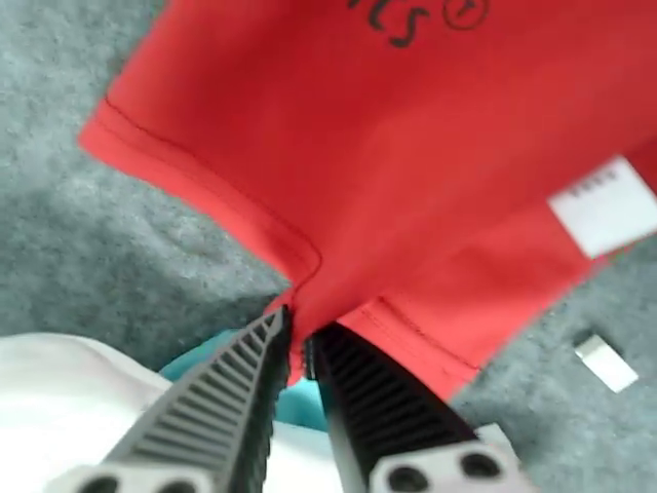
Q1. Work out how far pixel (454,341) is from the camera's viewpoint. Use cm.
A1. approximately 15.2 cm

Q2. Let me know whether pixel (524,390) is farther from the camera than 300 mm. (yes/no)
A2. no

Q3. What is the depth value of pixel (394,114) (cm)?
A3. approximately 13.7 cm

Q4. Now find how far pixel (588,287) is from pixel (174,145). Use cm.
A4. approximately 15.0 cm

